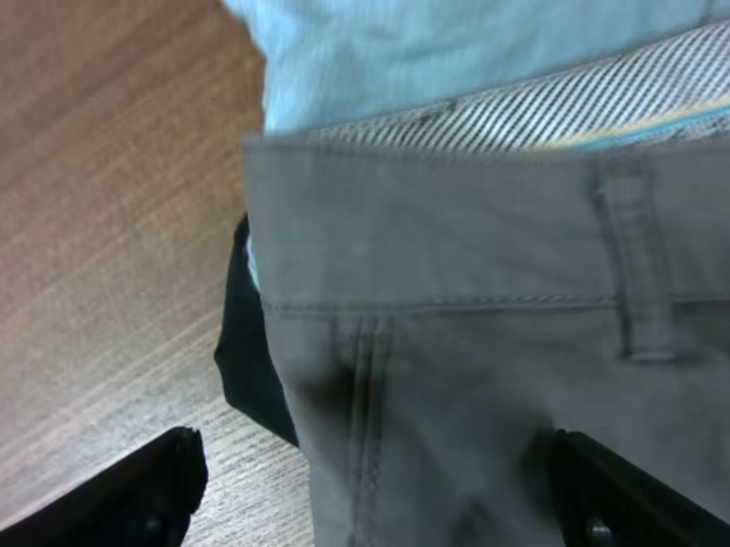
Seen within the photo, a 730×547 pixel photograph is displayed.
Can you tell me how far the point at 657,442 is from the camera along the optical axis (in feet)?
0.388

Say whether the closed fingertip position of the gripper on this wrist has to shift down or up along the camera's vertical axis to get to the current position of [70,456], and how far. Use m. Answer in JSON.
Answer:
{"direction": "down", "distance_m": 0.034}

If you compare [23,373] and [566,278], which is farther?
[23,373]

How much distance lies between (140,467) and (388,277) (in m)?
0.072

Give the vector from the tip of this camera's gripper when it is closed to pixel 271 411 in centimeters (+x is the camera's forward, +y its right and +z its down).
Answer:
(5.8, -3.1, 0.8)

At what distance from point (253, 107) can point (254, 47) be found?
0.87 inches

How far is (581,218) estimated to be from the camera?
0.126 m

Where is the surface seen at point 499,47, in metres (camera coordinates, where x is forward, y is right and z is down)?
(0.134, 0.037, -0.062)

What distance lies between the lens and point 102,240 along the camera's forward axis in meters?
0.189

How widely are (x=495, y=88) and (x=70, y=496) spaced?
0.129 meters

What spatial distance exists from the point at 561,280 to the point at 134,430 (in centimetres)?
15.4

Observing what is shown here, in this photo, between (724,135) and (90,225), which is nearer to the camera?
(724,135)

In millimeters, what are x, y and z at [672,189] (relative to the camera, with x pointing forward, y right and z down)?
(124, 79, -22)

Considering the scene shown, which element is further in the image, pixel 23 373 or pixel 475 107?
pixel 23 373

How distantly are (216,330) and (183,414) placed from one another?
3.2cm

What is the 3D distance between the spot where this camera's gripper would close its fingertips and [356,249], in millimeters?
54

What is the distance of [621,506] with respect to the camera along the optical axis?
7.0 cm

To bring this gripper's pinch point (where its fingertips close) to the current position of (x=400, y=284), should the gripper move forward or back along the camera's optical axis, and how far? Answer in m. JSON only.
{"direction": "forward", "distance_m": 0.032}

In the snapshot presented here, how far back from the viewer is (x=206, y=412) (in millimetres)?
171

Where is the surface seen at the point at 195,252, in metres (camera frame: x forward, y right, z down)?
(0.177, -0.060, -0.007)

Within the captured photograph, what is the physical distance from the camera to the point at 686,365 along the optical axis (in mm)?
119

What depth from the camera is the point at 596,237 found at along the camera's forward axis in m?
0.125

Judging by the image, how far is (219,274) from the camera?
6.85 inches

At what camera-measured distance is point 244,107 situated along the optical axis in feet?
0.579

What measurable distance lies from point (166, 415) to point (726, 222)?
0.595 ft
